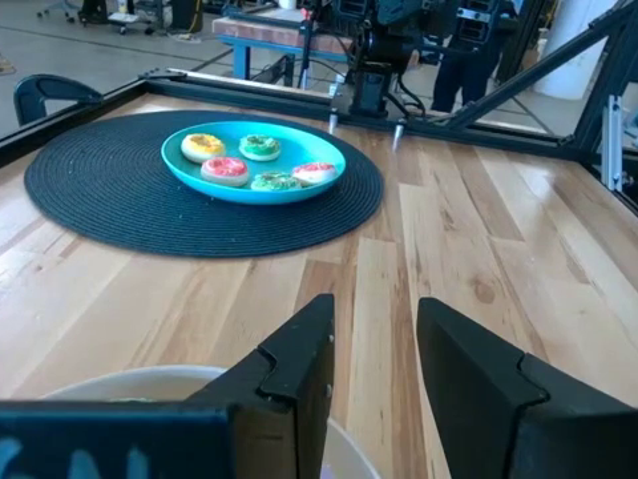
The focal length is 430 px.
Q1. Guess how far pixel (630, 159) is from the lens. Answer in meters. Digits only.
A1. 0.680

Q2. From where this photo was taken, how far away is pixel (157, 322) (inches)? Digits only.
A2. 11.6

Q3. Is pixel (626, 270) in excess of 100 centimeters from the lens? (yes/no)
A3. no

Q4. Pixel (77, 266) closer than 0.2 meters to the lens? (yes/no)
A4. no

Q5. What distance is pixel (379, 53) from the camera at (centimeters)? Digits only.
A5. 64.9

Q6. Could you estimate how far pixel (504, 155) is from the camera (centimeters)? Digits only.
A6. 68.9

